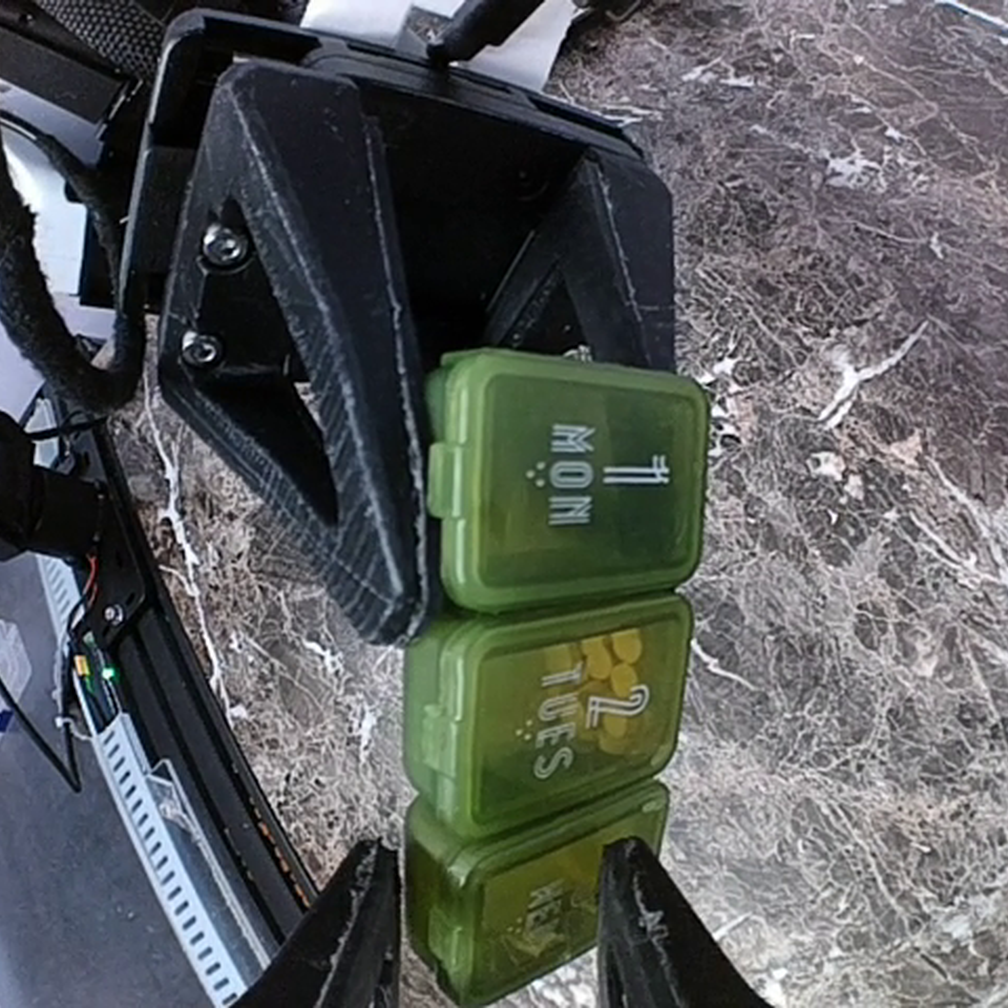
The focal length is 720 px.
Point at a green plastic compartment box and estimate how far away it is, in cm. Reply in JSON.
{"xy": [568, 463], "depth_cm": 8.1}
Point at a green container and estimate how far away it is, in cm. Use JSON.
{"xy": [502, 912], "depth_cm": 8.4}
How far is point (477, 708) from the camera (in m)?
0.078
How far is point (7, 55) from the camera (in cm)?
13.2
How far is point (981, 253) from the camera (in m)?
0.269
